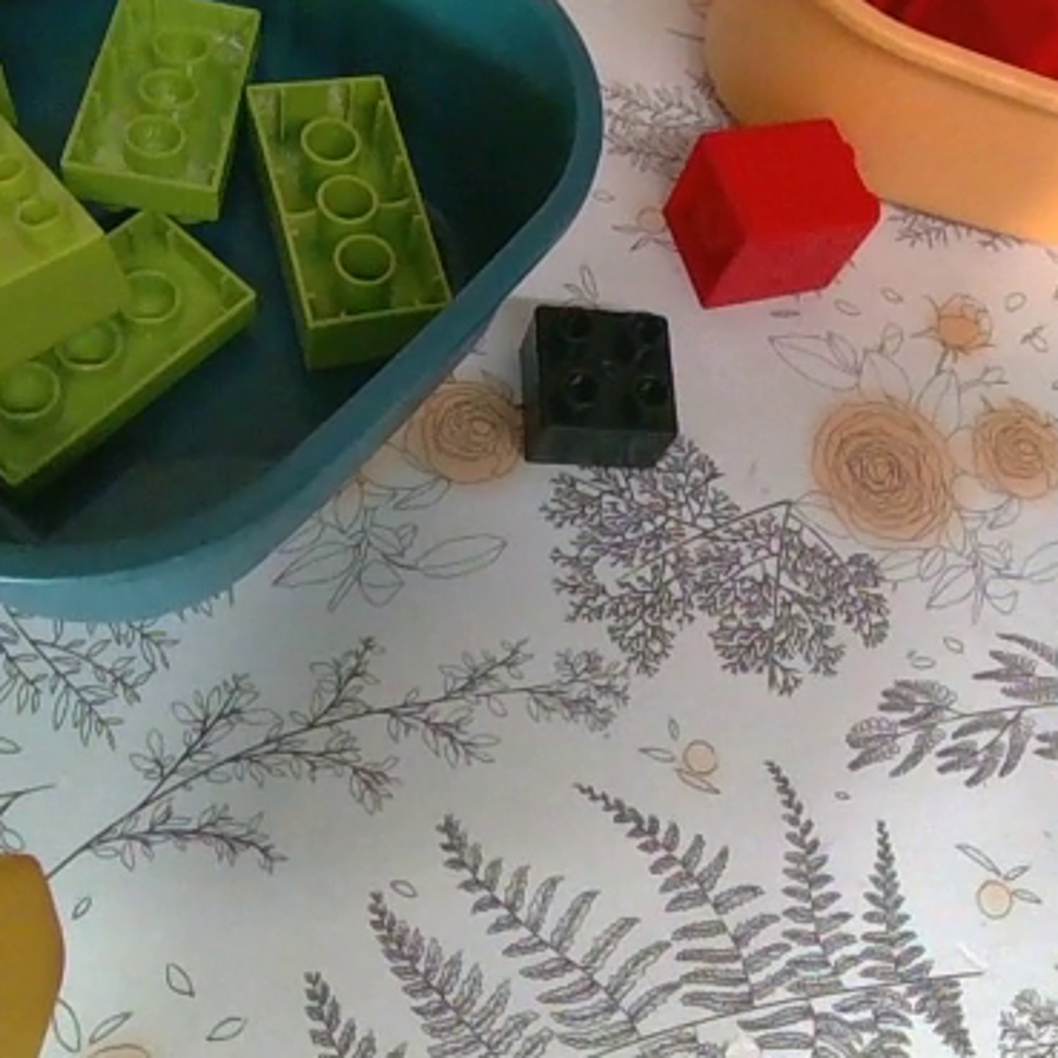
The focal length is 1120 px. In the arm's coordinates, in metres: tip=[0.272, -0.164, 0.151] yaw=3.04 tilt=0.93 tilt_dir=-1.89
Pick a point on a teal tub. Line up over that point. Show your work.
Teal tub: at (523, 75)
Going straight down, the gripper lands at: (413, 976)
Gap right in the picture ≈ 0.007 m
Gap up in the picture ≈ 0.172 m
Picture right, in the arm's axes = (cos(yaw), sin(yaw)) = (cos(3.04), sin(3.04)) = (-0.995, 0.101)
Picture up, in the arm's axes = (-sin(yaw), cos(yaw)) = (-0.101, -0.995)
Move = gap right * picture right + gap up * picture up = 0.007 * (-0.995, 0.101) + 0.172 * (-0.101, -0.995) = (-0.024, -0.170) m
Target = tip + move = (0.272, -0.164) + (-0.024, -0.170) = (0.248, -0.334) m
Length of the move = sqrt((-0.024)^2 + (-0.170)^2) = 0.172 m
Lined up already (within 0.02 m)? 0.172 >= 0.02, so no
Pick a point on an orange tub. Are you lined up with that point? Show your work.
Orange tub: at (1010, 141)
Going straight down, the gripper lands at: (413, 976)
Gap right in the picture ≈ 0.131 m
Gap up in the picture ≈ 0.187 m
Picture right, in the arm's axes = (cos(yaw), sin(yaw)) = (cos(3.04), sin(3.04)) = (-0.995, 0.101)
Picture up, in the arm's axes = (-sin(yaw), cos(yaw)) = (-0.101, -0.995)
Move = gap right * picture right + gap up * picture up = 0.131 * (-0.995, 0.101) + 0.187 * (-0.101, -0.995) = (-0.149, -0.173) m
Target = tip + move = (0.272, -0.164) + (-0.149, -0.173) = (0.123, -0.337) m
Length of the move = sqrt((-0.149)^2 + (-0.173)^2) = 0.228 m
Lined up (within 0.02 m)? 0.228 >= 0.02, so no
